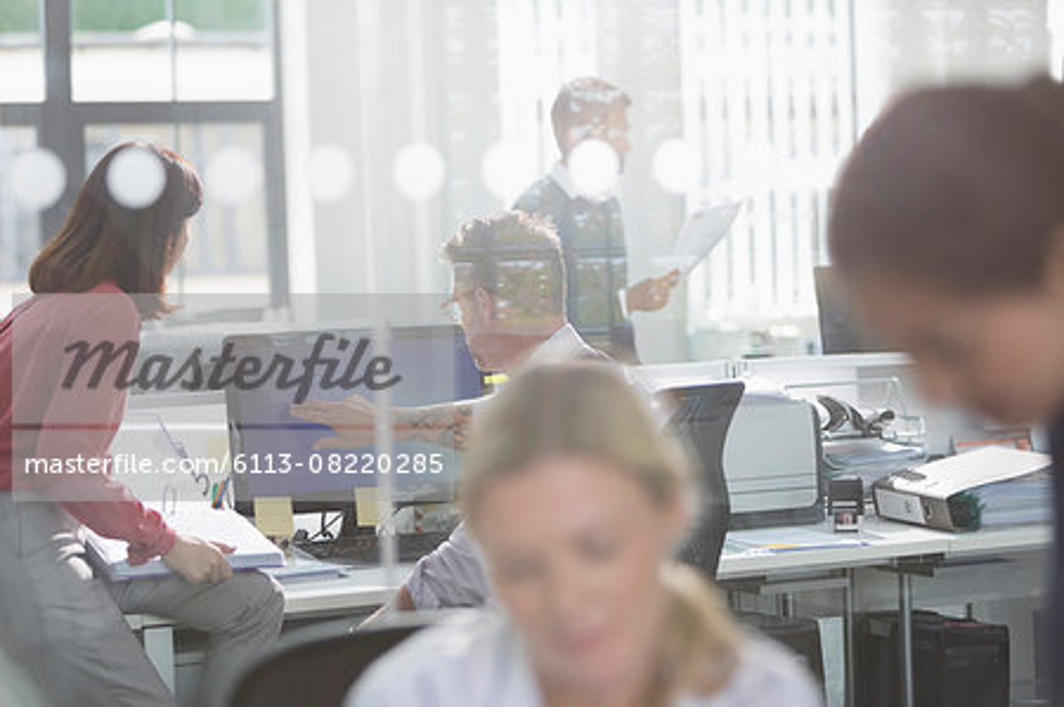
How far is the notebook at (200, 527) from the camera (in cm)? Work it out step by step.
Endpoints: (84, 548), (262, 533)
True span ≈ 31.8 cm
Apparent span = √((262 − 84)² + (548 − 533)²) = 179 px
Focal length ≈ 2850 px
Distance = focal length × true span / apparent span = 2850 × 31.8 / 179 = 506.3 cm
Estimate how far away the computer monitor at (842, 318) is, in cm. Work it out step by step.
Endpoints: (815, 266), (878, 352)
True span ≈ 25.4 cm
Apparent span = √((878 − 815)² + (352 − 266)²) = 107 px
Distance = focal length × true span / apparent span = 2850 × 25.4 / 107 = 676.5 cm
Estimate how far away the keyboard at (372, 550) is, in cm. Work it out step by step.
Endpoints: (296, 545), (442, 543)
True span ≈ 28.8 cm
Apparent span = √((442 − 296)² + (545 − 543)²) = 146 px
Distance = focal length × true span / apparent span = 2850 × 28.8 / 146 = 562.2 cm
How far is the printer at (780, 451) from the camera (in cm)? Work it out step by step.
Endpoints: (774, 389), (774, 527)
True span ≈ 29.4 cm
Apparent span = 527 − 389 = 138 px
Distance = focal length × true span / apparent span = 2850 × 29.4 / 138 = 607.2 cm
